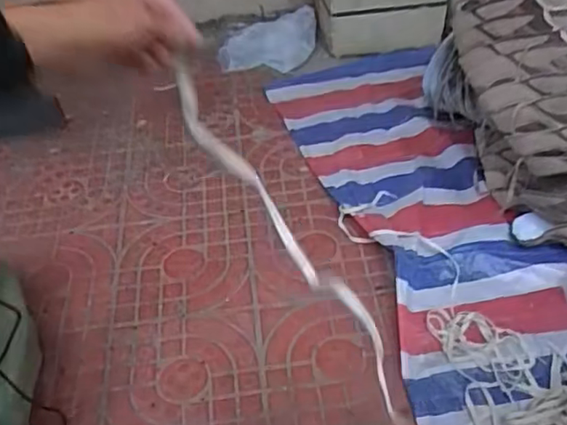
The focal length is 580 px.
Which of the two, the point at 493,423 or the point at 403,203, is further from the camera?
the point at 403,203

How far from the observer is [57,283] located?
107.2 centimetres

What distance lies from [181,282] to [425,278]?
0.438 meters

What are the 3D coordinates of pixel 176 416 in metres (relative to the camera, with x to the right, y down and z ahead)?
(-0.163, 0.312, 0.858)

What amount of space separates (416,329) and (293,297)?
220 mm

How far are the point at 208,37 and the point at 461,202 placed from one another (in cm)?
89.7

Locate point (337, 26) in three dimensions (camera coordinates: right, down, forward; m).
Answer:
(0.133, -0.443, 1.445)

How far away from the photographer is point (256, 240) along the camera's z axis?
1.098 m

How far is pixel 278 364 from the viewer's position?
2.954ft

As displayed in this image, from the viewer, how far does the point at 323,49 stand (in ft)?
4.818

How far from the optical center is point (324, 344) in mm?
917

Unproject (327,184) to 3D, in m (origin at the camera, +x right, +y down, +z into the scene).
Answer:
(0.090, -0.054, 1.176)

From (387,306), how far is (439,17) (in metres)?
0.756

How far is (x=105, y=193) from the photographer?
122.2 centimetres

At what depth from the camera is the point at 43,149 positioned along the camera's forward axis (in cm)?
132.1

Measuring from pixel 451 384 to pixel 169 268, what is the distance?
538 millimetres

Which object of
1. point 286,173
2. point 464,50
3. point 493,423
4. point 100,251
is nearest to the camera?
point 493,423

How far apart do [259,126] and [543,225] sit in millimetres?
680

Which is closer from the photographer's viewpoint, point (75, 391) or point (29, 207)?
point (75, 391)

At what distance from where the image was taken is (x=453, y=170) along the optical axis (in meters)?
1.165

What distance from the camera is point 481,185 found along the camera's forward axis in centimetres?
112.1

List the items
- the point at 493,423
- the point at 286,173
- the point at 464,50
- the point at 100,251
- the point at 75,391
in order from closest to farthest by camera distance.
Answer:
the point at 493,423 < the point at 75,391 < the point at 464,50 < the point at 100,251 < the point at 286,173

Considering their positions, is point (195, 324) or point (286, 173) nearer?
point (195, 324)
